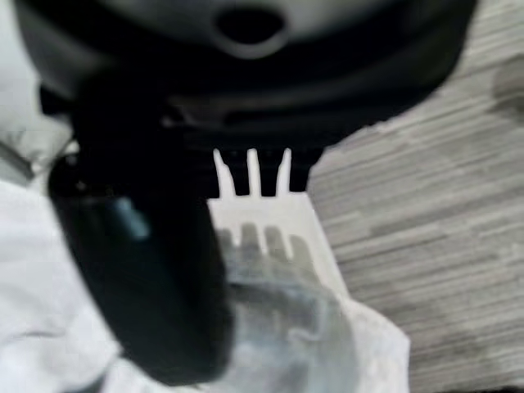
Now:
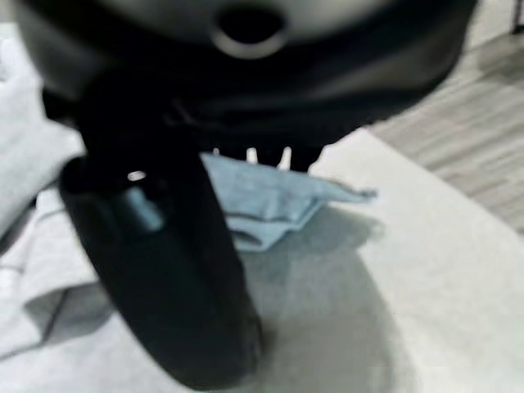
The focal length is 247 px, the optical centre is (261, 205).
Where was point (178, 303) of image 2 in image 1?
on the gripper
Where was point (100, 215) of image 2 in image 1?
on the gripper
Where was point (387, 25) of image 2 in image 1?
on the gripper
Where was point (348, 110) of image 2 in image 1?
on the gripper
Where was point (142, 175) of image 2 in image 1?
moved
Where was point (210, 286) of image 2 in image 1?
on the gripper
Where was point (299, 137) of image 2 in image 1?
on the gripper
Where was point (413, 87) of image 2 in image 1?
on the gripper
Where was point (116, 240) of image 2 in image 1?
on the gripper
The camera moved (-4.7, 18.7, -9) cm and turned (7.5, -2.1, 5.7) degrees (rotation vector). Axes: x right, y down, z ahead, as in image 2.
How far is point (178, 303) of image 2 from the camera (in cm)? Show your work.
In image 1: it moves with the camera, so can't triangulate
Estimated depth ≈ 7.7 cm
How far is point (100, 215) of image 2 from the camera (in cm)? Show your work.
In image 1: it moves with the camera, so can't triangulate
Estimated depth ≈ 6.0 cm
